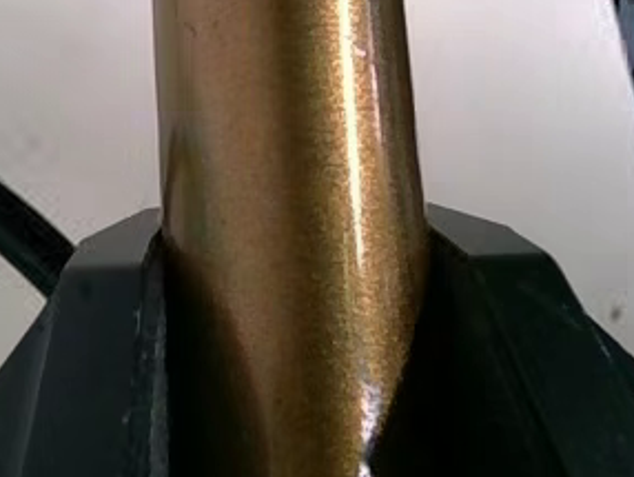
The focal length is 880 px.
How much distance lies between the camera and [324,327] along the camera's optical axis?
72 mm

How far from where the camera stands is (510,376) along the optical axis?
0.214 ft

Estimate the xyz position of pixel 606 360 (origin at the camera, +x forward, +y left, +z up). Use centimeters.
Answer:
(6.7, -2.0, -0.8)

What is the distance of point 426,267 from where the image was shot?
7.9 cm

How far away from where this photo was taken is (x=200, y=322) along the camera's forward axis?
7.5 cm

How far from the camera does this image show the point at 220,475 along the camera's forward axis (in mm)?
71

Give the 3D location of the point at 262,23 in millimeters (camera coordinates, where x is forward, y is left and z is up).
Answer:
(76, 5, 19)

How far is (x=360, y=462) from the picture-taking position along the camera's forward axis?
70mm

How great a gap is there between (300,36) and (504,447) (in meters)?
0.036

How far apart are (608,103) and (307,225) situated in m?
0.241

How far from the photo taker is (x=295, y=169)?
0.074m

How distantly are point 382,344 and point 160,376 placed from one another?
1.8 centimetres

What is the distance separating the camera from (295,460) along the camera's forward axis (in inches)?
2.74

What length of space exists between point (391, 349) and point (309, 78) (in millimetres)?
23
